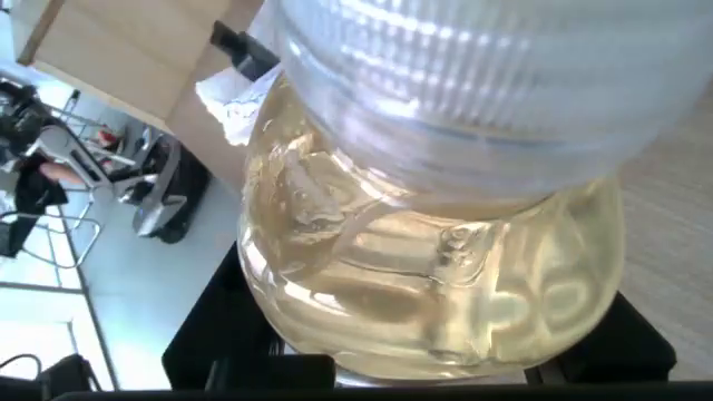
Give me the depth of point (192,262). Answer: Looks like 1930 millimeters.
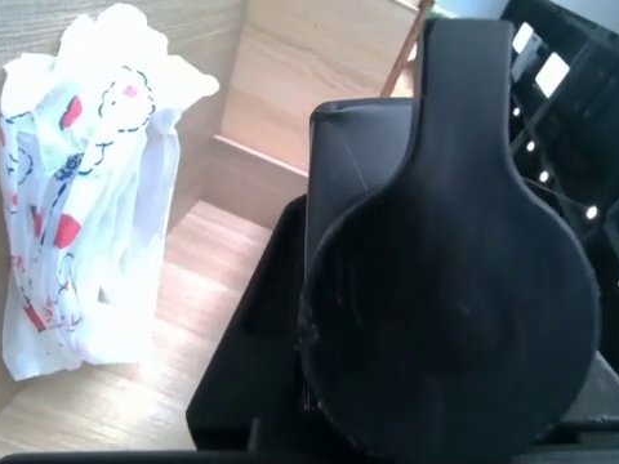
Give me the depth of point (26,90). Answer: Looks like 290 millimeters.
